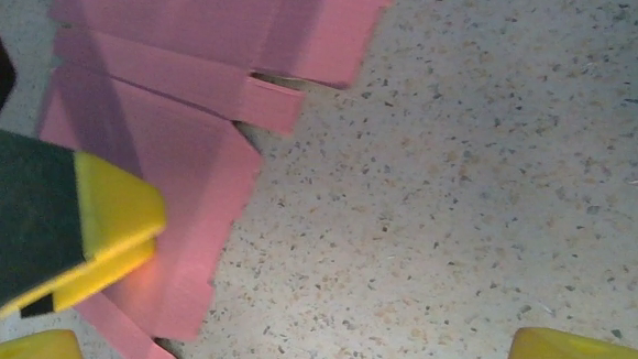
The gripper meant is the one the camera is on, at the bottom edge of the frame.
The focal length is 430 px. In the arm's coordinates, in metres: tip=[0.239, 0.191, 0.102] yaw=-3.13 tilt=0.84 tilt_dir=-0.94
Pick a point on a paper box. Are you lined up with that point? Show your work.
Paper box: pixel (198, 0)
Going straight down, the gripper lands at: (421, 316)
Gap right in the picture ~ -0.122 m
Gap up in the picture ~ 0.182 m
Picture right, in the arm's axes = (cos(yaw), sin(yaw)) = (cos(-3.13), sin(-3.13)) = (-1.000, -0.012)
Picture up, in the arm's axes = (-sin(yaw), cos(yaw)) = (0.012, -1.000)
Move = gap right * picture right + gap up * picture up = -0.122 * (-1.000, -0.012) + 0.182 * (0.012, -1.000) = (0.124, -0.181) m
Target = tip + move = (0.239, 0.191) + (0.124, -0.181) = (0.363, 0.010) m
Distance to move = sqrt(0.124**2 + (-0.181)**2) = 0.219 m
Lined up (within 0.02 m)? 0.219 >= 0.02, so no
